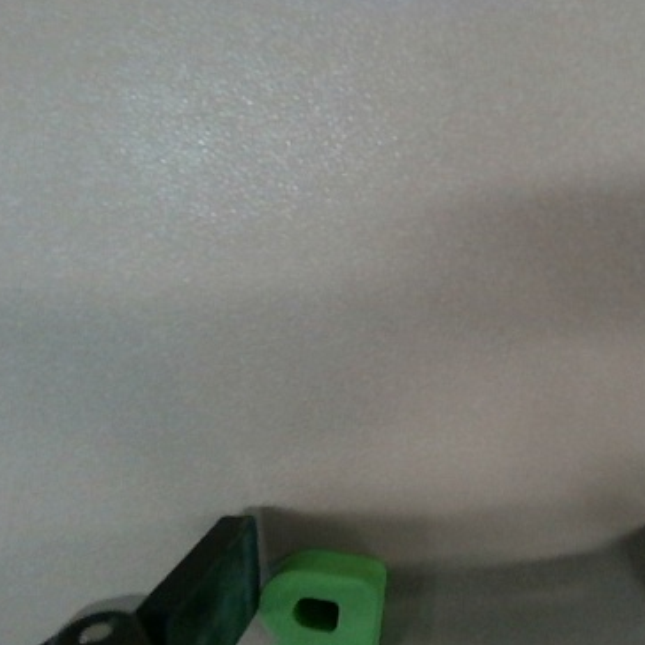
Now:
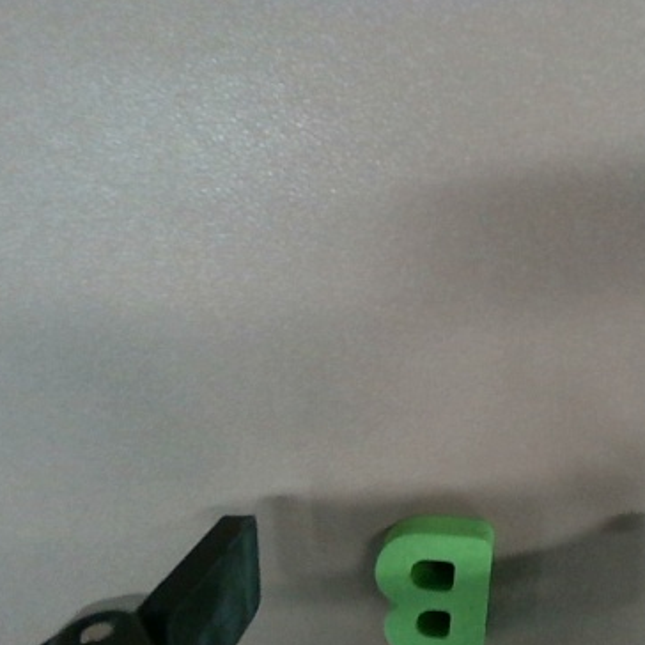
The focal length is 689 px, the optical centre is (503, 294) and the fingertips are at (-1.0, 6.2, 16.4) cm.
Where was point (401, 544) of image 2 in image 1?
[284, 581]
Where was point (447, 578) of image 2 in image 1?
[331, 618]
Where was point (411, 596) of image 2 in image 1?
[294, 634]
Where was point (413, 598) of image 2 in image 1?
[296, 636]
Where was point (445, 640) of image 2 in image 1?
out of view
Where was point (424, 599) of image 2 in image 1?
[306, 638]
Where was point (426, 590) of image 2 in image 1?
[308, 629]
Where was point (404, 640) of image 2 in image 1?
out of view
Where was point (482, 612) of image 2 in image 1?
out of view
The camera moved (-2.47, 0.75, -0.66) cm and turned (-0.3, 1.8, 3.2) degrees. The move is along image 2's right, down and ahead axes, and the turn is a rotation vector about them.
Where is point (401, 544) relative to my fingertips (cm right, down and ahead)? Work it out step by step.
Match in image 1: (284, 581)
Lens distortion: small
Without the rotation = (284, 581) rotated by (0.3, -1.8, -3.2) degrees = (277, 592)
Parallax in x = 277 - 401 = -124 px
Pixels from centre = 277 - 503 = -226 px
Depth = (focal length × move right - pixels from centre × move ahead) / parallax = (689 × (-2.47) - (-226) × (-0.66)) / (-124) = (-1701.83 - 149.16) / (-124) = -1850.99 / (-124) = 14.9 cm
Right of the camera = (x - centre x) × depth / focal length = (401 - 503) × 14.9 / 689 = -2.2 cm
Down from the camera = (y - centre y) × depth / focal length = (544 - 294) × 14.9 / 689 = 5.4 cm
From the fingertips = (right, down, depth) - fingertips = (-2.2, 5.4, 14.9) - (-1.0, 6.2, 16.4) = (-1.2, -0.8, -1.5) cm
Is that point where the fingertips would close? yes
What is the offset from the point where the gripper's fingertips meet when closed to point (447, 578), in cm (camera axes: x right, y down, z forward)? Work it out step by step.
Match in image 1: (331, 618)
Lens distortion: small
Without the rotation = (331, 618) rotated by (0.3, -1.8, -3.2) degrees = (327, 626)
Parallax in x = 327 - 447 = -120 px
Pixels from centre = 327 - 503 = -176 px
Depth = (focal length × move right - pixels from centre × move ahead) / parallax = (689 × (-2.47) - (-176) × (-0.66)) / (-120) = (-1701.83 - 116.16) / (-120) = -1817.99 / (-120) = 15.1 cm
Right of the camera = (x - centre x) × depth / focal length = (447 - 503) × 15.1 / 689 = -1.2 cm
Down from the camera = (y - centre y) × depth / focal length = (578 - 294) × 15.1 / 689 = 6.2 cm
From the fingertips = (right, down, depth) - fingertips = (-1.2, 6.2, 15.1) - (-1.0, 6.2, 16.4) = (-0.2, 0.0, -1.3) cm
Is that point where the fingertips would close? yes
